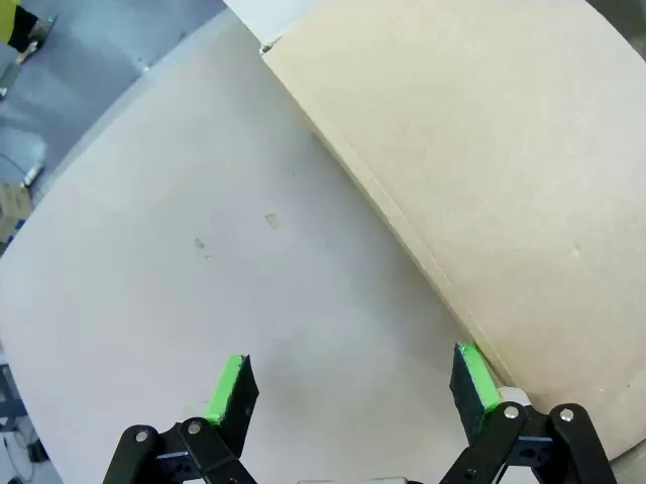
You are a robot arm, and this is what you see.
<question>What distance separates the spot at x=209, y=130 from the camera? Round it.</question>
<answer>11 in.</answer>
<question>Depth to the spot at x=37, y=318, please. Round it.</question>
<answer>12 in.</answer>
<question>Calculate the distance from the spot at x=527, y=206 to the spot at x=82, y=441. Round it.</question>
<answer>16 in.</answer>
<question>Calculate the distance from the spot at x=166, y=388 to the spot at x=28, y=190. Round it.</question>
<answer>74 in.</answer>
<question>Between the spot at x=306, y=319 and the spot at x=37, y=318, how far is it? Round it.</question>
<answer>11 in.</answer>
<question>What is the depth value of the spot at x=306, y=319? Round it.</question>
<answer>10 in.</answer>
<question>Work out whether the spot at x=527, y=206 or the spot at x=166, y=388 is the more distant one.</question>
<answer>The spot at x=166, y=388.</answer>
<question>Tell me the distance from the viewpoint to the spot at x=82, y=441. Round it.</question>
<answer>11 in.</answer>
